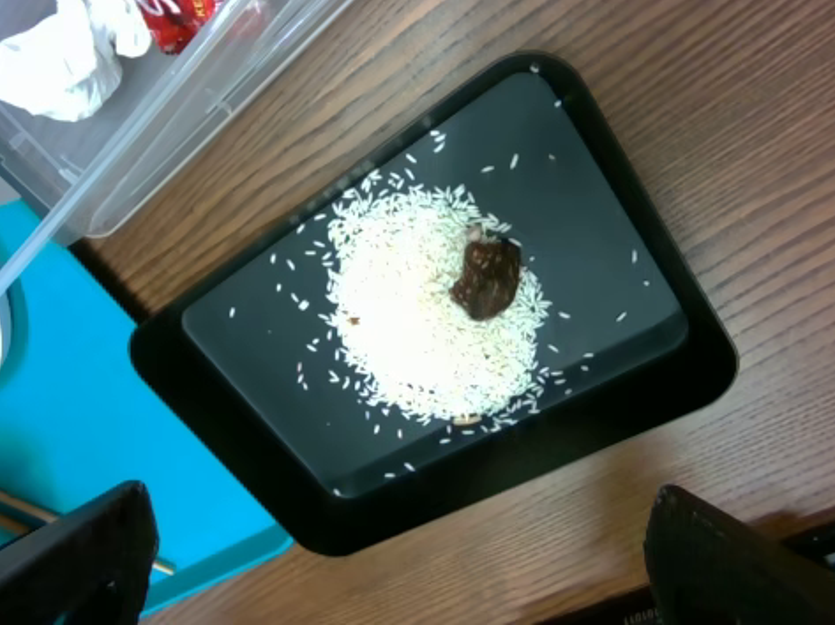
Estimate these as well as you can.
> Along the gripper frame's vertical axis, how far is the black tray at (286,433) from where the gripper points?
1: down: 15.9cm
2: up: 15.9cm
1: down: 15.9cm
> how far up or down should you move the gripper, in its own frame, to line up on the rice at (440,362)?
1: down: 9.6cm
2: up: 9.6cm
1: down: 9.6cm
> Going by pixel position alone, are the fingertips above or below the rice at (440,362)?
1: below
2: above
1: below
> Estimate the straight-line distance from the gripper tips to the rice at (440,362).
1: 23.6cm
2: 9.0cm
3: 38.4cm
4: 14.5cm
1: 23.6cm
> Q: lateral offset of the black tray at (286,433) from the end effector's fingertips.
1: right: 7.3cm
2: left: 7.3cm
2: left: 7.3cm
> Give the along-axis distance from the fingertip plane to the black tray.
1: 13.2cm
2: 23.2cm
2: 23.2cm
